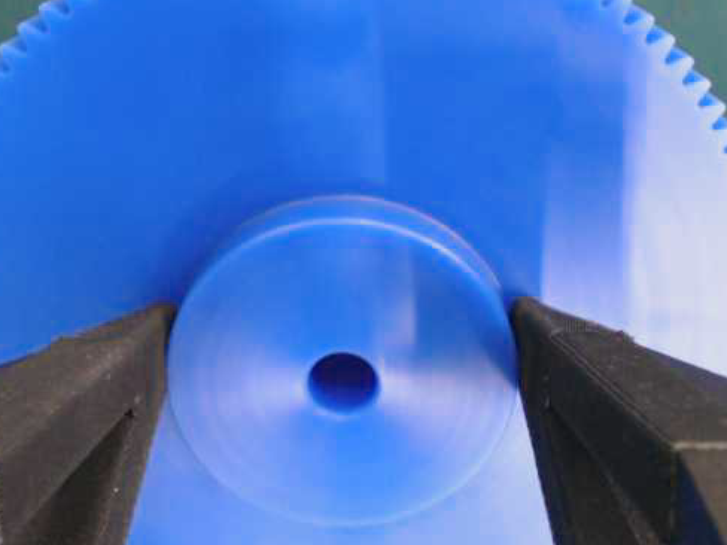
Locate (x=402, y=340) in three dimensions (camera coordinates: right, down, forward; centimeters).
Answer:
(0.6, 1.1, 15.4)

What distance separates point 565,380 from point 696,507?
39 mm

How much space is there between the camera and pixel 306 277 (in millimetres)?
151

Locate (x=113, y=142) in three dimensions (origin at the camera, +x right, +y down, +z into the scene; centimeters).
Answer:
(-4.3, -2.2, 16.2)

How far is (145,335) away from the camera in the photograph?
0.144m

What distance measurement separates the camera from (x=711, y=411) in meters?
0.104

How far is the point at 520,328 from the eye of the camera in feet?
0.495

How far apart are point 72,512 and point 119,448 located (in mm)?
12

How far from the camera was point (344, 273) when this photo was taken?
0.495ft

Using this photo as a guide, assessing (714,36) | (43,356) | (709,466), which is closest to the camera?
(709,466)

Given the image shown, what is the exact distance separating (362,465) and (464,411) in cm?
2.0

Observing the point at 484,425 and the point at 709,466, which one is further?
the point at 484,425

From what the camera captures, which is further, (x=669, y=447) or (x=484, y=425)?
(x=484, y=425)

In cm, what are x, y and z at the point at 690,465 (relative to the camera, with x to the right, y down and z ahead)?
(3.2, 1.9, 9.2)

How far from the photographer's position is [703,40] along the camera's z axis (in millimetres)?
218

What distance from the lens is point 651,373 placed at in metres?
0.116

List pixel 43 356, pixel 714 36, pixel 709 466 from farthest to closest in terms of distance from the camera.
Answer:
1. pixel 714 36
2. pixel 43 356
3. pixel 709 466

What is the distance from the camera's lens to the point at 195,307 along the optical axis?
0.153m

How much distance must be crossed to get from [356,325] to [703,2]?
12.4 cm

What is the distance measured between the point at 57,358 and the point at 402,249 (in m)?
0.054

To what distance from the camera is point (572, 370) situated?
0.124 m

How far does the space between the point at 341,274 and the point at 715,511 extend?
0.076m

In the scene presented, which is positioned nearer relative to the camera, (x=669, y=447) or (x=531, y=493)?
(x=669, y=447)
